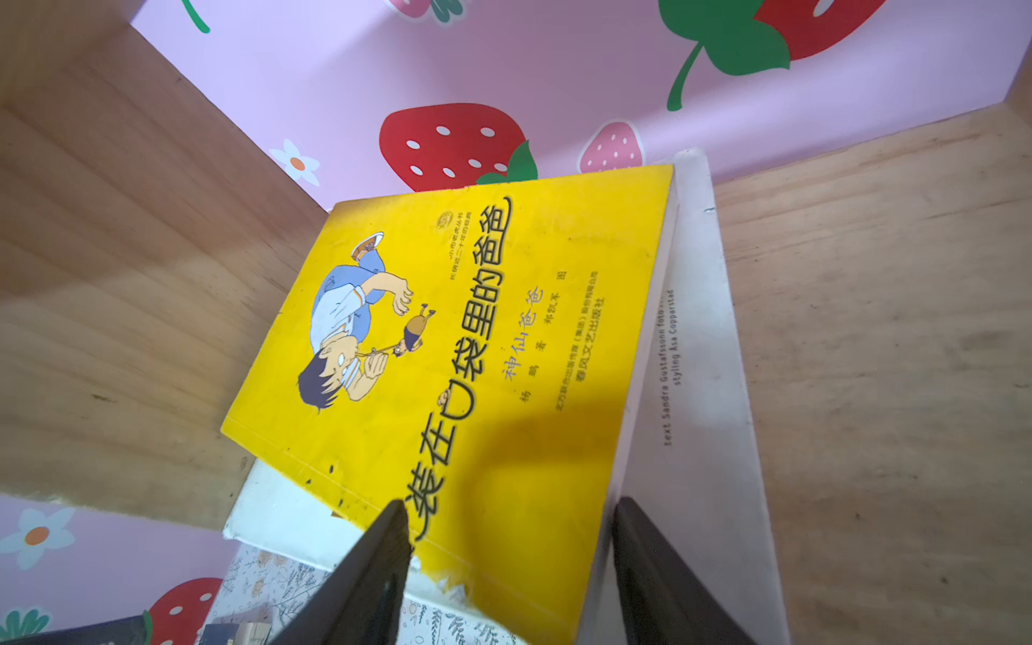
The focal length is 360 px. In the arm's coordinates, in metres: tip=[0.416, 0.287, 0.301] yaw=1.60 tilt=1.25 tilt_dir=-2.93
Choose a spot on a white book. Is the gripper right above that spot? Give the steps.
White book: pixel (687, 363)
Spot straight below the gripper: (513, 525)
Gap right in the picture ≈ 0.055 m
Gap up in the picture ≈ 0.044 m
Picture right, in the arm's axes = (cos(yaw), sin(yaw)) = (cos(1.60), sin(1.60)) = (-0.029, 1.000)
Picture up, in the arm's axes = (-sin(yaw), cos(yaw)) = (-1.000, -0.029)
Move = gap right * picture right + gap up * picture up = 0.055 * (-0.029, 1.000) + 0.044 * (-1.000, -0.029) = (-0.046, 0.054) m
Goal = tip + move = (0.416, 0.287) + (-0.046, 0.054) = (0.370, 0.341) m
Distance to move = sqrt((-0.046)^2 + 0.054^2) = 0.071 m
Lined up (within 0.02 m)? 0.071 >= 0.02, so no
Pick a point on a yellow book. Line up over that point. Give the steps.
Yellow book: pixel (474, 345)
Spot straight below the gripper: (513, 525)
Gap right in the picture ≈ -0.010 m
Gap up in the picture ≈ 0.054 m
Picture right, in the arm's axes = (cos(yaw), sin(yaw)) = (cos(1.60), sin(1.60)) = (-0.029, 1.000)
Picture up, in the arm's axes = (-sin(yaw), cos(yaw)) = (-1.000, -0.029)
Move = gap right * picture right + gap up * picture up = -0.010 * (-0.029, 1.000) + 0.054 * (-1.000, -0.029) = (-0.054, -0.012) m
Goal = tip + move = (0.416, 0.287) + (-0.054, -0.012) = (0.362, 0.275) m
Distance to move = sqrt((-0.054)^2 + (-0.012)^2) = 0.055 m
Lined up already (within 0.02 m)? 0.055 >= 0.02, so no
